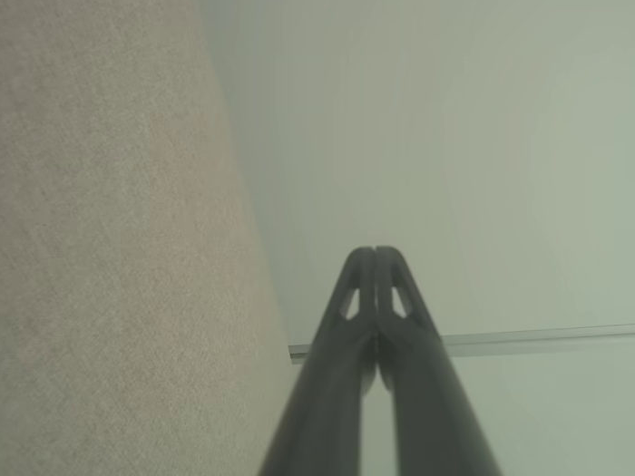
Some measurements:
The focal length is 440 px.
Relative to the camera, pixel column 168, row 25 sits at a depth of 32.0 cm.
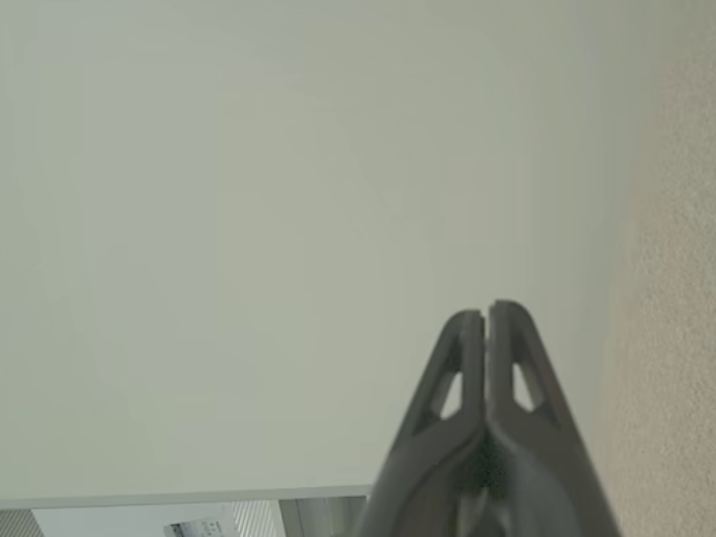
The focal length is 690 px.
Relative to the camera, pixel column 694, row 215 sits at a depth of 29.0 cm.
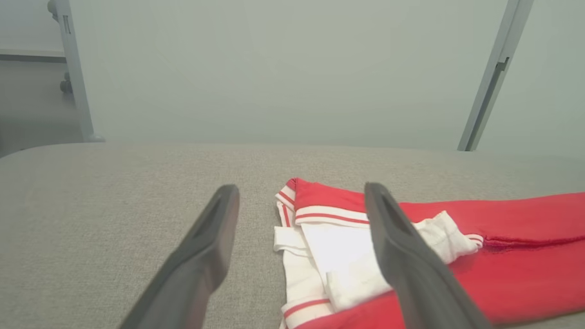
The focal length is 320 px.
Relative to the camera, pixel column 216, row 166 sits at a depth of 41.6 cm.
